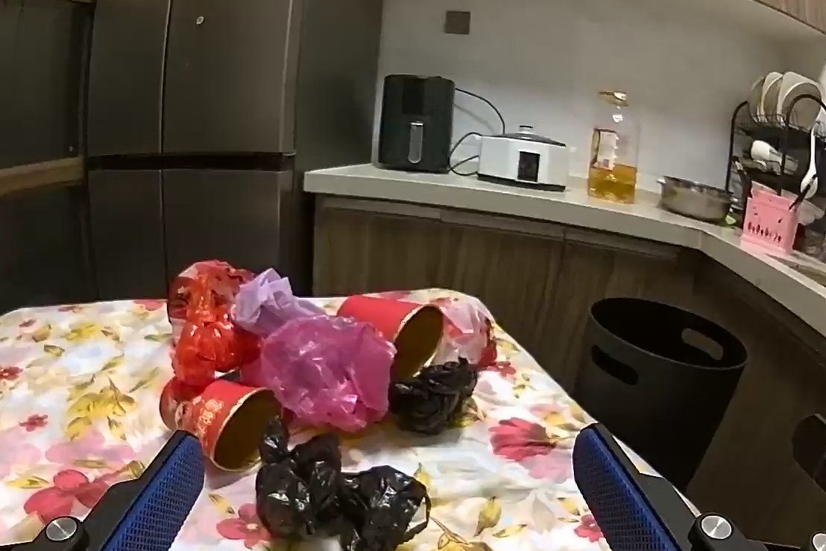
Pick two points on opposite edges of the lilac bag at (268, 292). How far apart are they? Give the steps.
Actual span ≈ 4.5 cm
Endpoints: (261, 272), (281, 326)
Apparent span = √((281 − 261)² + (326 − 272)²) = 58 px
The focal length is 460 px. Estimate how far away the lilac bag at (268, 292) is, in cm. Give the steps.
Distance = focal length × actual span / apparent span = 460 × 4.5 / 58 = 35.7 cm
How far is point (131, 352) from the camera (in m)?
0.460
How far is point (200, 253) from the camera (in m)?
1.089
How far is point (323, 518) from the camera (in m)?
0.281
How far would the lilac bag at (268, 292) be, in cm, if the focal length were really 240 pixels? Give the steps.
Distance = focal length × actual span / apparent span = 240 × 4.5 / 58 = 18.6 cm
